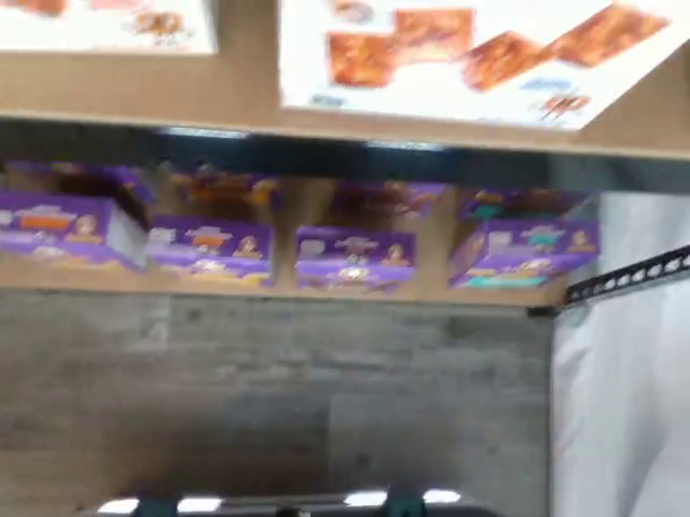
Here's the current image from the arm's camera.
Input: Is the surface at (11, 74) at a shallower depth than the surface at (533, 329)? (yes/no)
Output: Yes
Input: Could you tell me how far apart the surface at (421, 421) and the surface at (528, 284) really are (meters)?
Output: 0.267 meters
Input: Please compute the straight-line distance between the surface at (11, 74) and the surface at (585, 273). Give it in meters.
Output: 0.860 meters
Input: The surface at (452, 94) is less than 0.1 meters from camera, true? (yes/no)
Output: No
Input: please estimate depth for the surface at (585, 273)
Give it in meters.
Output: 0.984 meters
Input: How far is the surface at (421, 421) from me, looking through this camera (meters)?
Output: 1.003 meters
